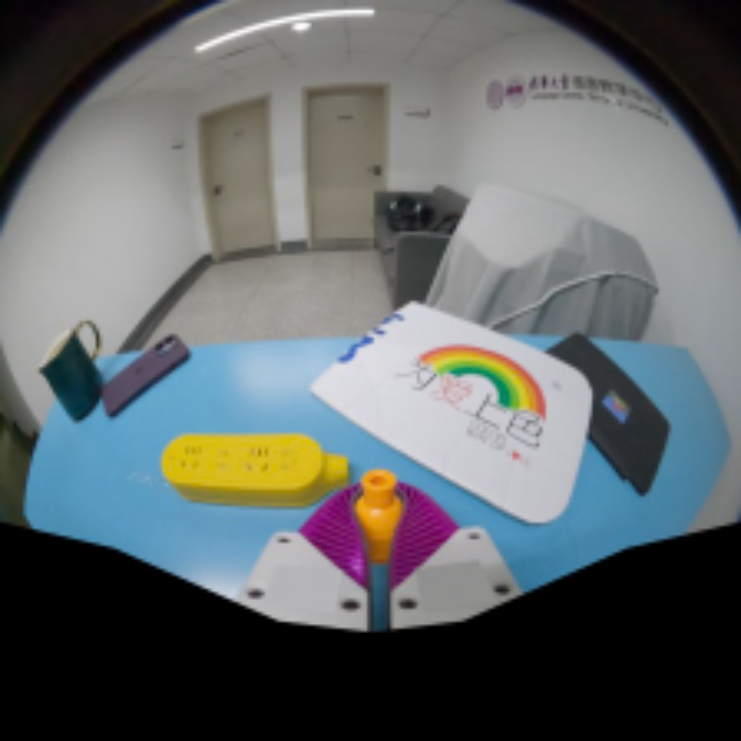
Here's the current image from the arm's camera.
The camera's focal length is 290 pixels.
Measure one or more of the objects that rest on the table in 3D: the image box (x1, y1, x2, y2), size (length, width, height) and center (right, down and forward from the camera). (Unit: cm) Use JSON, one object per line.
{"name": "yellow power strip", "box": [162, 433, 351, 506], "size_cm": [17.0, 5.3, 3.4], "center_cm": [-10.3, 8.8, 22.0]}
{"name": "white rainbow board", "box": [311, 304, 592, 523], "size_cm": [29.3, 22.5, 2.1], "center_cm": [11.2, 1.8, 30.7]}

